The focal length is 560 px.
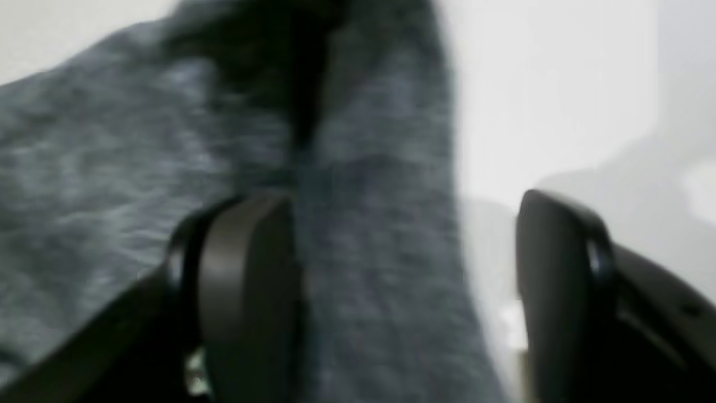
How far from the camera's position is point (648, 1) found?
9.6 centimetres

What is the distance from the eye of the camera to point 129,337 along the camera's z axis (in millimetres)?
74

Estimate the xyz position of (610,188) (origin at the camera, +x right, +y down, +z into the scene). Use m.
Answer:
(0.046, -0.002, 0.099)

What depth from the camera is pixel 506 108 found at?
0.345 ft

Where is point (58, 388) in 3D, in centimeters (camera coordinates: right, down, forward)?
(-3.4, 2.2, 6.5)

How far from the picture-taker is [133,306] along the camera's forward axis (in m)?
0.082

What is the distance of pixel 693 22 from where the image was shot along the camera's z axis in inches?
3.68

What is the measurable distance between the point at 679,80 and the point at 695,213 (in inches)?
0.91

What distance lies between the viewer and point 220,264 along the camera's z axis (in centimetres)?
8.2

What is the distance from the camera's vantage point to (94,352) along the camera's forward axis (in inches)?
2.84

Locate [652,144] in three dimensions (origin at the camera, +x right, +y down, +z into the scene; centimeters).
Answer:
(5.2, -1.0, 9.6)

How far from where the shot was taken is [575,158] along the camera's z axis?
101mm

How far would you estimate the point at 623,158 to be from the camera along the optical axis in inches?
3.87

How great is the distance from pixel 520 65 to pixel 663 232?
0.131 feet
